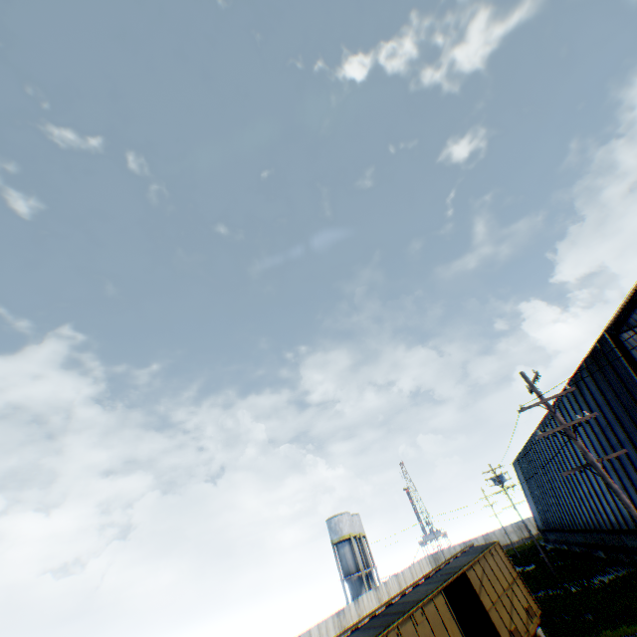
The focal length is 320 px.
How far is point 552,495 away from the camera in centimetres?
3738

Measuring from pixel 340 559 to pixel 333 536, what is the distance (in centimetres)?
298

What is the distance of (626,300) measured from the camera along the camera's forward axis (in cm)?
2038

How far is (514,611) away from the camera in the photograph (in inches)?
598

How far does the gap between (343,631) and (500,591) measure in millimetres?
9493

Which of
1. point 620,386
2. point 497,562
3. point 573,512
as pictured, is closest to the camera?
point 497,562

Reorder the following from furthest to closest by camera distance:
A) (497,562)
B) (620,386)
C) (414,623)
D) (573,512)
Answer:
(573,512) → (620,386) → (497,562) → (414,623)

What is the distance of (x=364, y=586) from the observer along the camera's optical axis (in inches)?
1747

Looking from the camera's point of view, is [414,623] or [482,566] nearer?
[414,623]

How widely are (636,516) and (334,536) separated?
4698cm

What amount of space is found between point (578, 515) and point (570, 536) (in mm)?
8029

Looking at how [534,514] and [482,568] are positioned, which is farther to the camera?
[534,514]

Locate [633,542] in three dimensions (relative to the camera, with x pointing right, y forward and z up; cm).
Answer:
(2216, 2241, -1579)

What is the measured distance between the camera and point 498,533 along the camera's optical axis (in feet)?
212

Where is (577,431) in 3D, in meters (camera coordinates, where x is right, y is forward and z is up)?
(21.09, 25.91, -9.19)

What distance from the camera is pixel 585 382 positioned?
2245 cm

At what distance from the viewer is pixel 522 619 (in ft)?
49.5

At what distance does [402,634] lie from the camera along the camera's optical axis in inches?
421

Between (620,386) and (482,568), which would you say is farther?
(620,386)

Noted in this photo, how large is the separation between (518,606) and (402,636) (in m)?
9.24

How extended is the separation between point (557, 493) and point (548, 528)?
1309 cm

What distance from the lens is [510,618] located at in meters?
14.7

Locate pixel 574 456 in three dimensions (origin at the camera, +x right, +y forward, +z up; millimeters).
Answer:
(22468, 27922, -12085)
